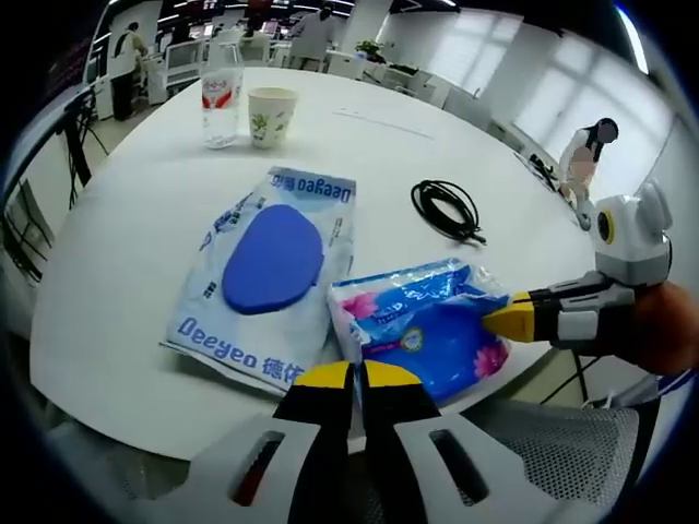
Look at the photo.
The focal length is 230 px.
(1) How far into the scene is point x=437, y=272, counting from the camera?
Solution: 0.188 m.
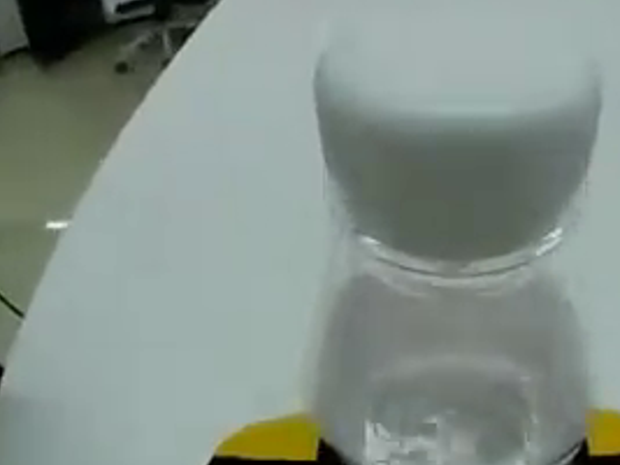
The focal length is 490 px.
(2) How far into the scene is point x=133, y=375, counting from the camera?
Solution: 0.239 m.
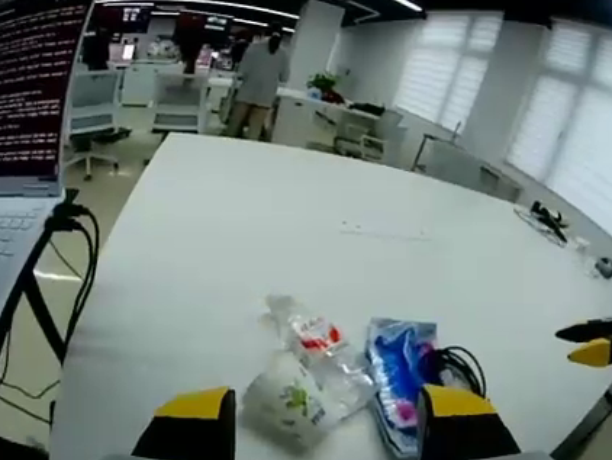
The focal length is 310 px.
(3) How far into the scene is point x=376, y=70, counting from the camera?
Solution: 5.159 m.
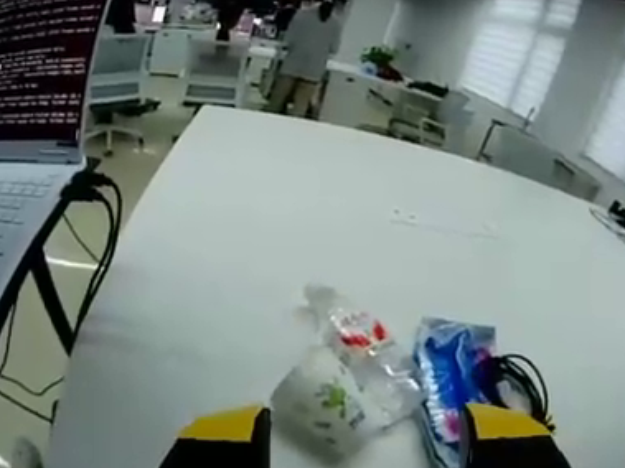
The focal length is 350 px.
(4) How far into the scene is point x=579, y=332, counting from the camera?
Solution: 0.476 m.
